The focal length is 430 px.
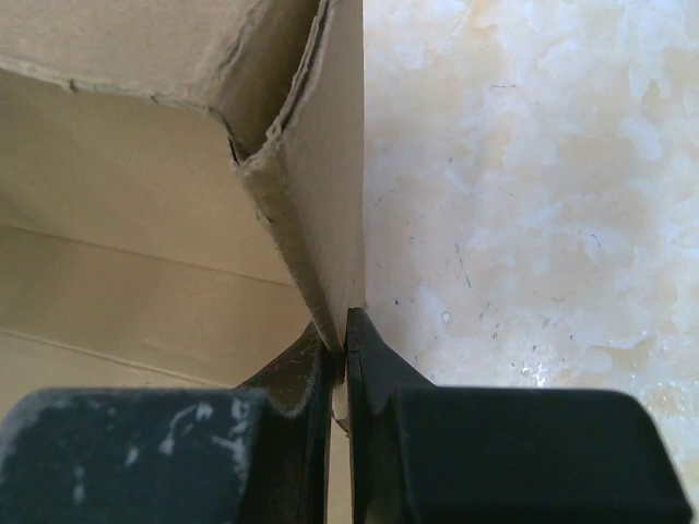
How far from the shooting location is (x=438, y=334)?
220mm

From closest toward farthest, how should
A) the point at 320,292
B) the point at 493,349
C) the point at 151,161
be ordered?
the point at 320,292 → the point at 151,161 → the point at 493,349

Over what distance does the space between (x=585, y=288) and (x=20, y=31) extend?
225 mm

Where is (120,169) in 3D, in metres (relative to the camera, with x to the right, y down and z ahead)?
(-0.094, -0.039, 0.174)

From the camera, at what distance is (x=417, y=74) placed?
0.240 metres

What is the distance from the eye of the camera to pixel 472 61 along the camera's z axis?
0.771 ft

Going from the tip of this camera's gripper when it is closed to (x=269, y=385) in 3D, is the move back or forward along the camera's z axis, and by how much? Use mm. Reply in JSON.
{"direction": "back", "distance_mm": 68}

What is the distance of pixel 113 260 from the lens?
0.250 m

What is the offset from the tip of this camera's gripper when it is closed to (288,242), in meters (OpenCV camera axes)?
(-0.006, -0.024, -0.078)

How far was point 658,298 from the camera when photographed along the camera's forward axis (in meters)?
0.202

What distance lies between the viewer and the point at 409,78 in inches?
9.49

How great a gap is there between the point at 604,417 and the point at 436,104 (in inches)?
8.99

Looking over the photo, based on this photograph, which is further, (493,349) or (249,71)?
(493,349)

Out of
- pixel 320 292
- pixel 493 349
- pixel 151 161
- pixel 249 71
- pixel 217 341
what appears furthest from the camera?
pixel 217 341

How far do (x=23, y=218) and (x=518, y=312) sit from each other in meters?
0.279

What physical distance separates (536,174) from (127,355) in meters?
0.244

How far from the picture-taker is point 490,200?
0.733 feet

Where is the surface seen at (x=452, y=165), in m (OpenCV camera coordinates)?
(0.055, -0.054, 0.230)

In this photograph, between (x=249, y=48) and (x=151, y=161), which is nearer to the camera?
(x=249, y=48)

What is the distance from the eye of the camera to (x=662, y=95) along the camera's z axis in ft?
0.700

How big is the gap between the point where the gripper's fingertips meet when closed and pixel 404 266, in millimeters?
87

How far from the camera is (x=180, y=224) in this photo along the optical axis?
204mm

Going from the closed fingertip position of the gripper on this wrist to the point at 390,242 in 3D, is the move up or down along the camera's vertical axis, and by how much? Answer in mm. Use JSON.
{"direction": "up", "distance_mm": 32}

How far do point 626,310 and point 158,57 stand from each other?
0.726 ft

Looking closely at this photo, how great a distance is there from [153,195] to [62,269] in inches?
4.43

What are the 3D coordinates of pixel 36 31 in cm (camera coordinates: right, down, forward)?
(-5.0, -3.7, 6.7)

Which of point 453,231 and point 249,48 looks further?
point 453,231
